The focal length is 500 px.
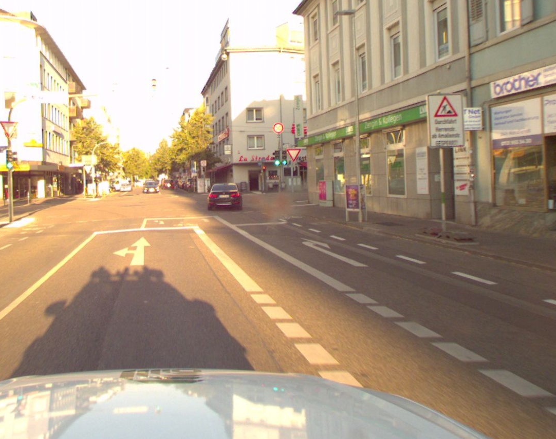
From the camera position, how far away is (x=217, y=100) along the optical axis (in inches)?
2668

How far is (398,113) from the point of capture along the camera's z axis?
61.2 feet

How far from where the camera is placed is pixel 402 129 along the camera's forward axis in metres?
19.1

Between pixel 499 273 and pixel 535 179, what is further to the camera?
pixel 535 179

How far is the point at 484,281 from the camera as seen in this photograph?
8765 millimetres

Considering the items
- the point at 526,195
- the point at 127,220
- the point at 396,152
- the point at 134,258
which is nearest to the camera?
the point at 134,258

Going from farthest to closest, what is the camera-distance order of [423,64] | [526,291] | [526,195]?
[423,64], [526,195], [526,291]

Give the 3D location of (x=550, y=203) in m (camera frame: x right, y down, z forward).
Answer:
(5.96, -0.45, 13.39)

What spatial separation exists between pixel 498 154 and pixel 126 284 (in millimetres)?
11536

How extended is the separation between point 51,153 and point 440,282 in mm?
46931

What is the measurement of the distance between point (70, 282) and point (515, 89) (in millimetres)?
11708

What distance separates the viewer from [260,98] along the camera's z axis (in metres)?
57.0

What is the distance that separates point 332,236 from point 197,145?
1895 inches

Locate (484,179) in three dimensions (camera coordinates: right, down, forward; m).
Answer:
(5.36, -1.14, 15.50)

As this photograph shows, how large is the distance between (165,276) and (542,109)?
397 inches

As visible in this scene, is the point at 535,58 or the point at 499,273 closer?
the point at 499,273

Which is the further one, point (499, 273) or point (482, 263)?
point (482, 263)

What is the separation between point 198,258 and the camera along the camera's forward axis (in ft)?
32.5

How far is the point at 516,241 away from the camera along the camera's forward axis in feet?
40.7

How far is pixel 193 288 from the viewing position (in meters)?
7.05

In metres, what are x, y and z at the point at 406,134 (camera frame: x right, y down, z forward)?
(4.27, -3.02, 19.22)

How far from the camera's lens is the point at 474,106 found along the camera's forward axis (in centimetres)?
1505

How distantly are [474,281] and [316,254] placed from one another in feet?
10.4
